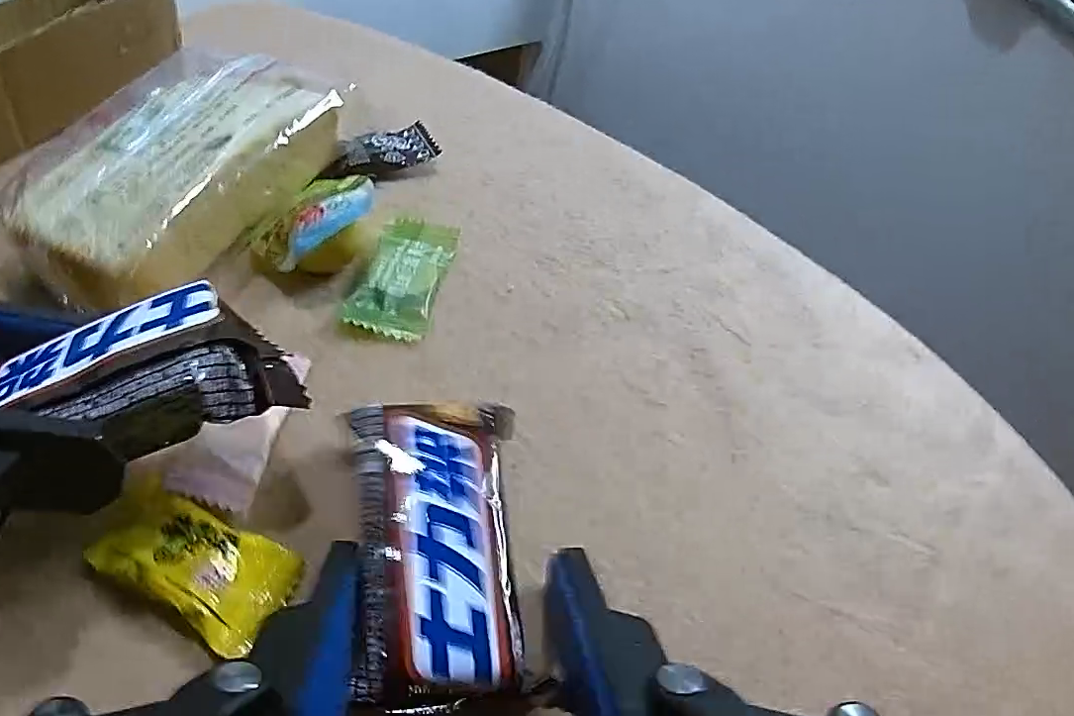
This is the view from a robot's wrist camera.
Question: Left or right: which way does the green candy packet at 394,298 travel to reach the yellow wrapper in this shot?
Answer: left

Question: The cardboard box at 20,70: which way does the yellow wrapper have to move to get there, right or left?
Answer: left

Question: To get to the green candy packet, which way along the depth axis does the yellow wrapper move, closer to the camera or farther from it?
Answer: farther

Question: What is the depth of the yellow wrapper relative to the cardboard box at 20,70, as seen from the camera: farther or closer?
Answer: closer

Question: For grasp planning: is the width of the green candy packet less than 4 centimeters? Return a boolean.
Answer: True

